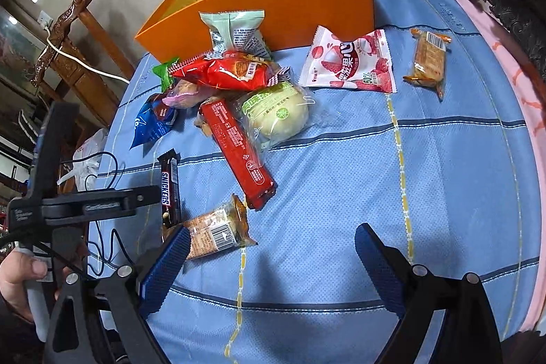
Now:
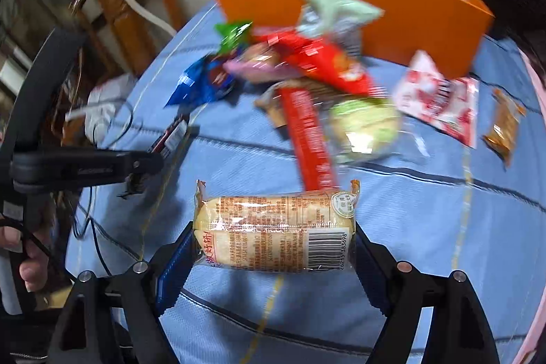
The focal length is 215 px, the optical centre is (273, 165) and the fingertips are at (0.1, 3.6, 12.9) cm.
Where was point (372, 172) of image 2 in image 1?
[294, 147]
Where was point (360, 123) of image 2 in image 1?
[263, 110]
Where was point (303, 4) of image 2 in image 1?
[209, 29]
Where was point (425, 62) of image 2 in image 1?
[325, 35]
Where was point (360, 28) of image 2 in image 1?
[256, 31]
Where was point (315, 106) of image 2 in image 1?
[231, 110]
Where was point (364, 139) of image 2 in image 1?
[270, 123]
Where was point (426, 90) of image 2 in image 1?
[329, 59]
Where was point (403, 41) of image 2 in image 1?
[304, 25]
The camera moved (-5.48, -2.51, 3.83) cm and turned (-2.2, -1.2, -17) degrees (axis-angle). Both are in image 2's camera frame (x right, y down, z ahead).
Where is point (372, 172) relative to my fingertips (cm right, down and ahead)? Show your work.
Match in image 1: (294, 147)
Lens distortion: too large to triangulate
Depth ≈ 17.6 cm
Right of the camera ≈ 8.8 cm
Down from the camera ≈ 0.5 cm
Offset = (right, down, depth) - fingertips = (8.8, 0.5, 17.6) - (0.1, 3.6, 12.9) = (8.7, -3.1, 4.7) cm
Between the fingers? no
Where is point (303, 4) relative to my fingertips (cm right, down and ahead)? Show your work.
Match in image 1: (209, 29)
Lens distortion: too large to triangulate
Depth ≈ 18.9 cm
Right of the camera ≈ 3.3 cm
Down from the camera ≈ -18.1 cm
Offset = (right, down, depth) - fingertips = (3.3, -18.1, 18.9) - (0.1, 3.6, 12.9) = (3.2, -21.7, 6.0) cm
Between the fingers? no
